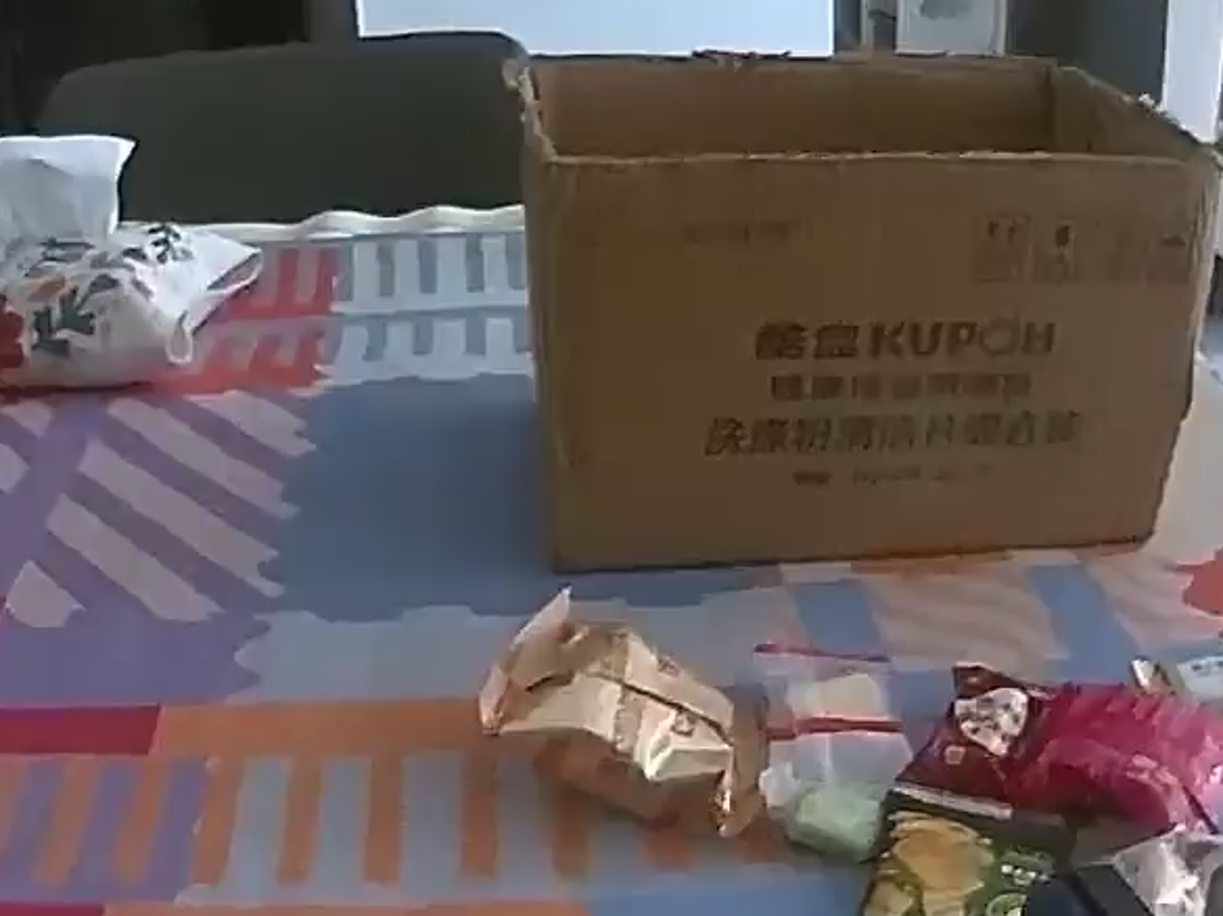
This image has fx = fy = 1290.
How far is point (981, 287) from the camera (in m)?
0.381
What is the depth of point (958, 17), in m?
3.351
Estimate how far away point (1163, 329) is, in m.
0.387
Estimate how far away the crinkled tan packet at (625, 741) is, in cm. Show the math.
Actual span ≈ 4.3 cm
Edge pixels: (587, 798), (680, 661)
Span in the image = sqrt((680 - 587)^2 + (798 - 661)^2) = 166 px
Distance = focal length * actual span / span in the image = 1290 * 4.3 / 166 = 33.4 cm
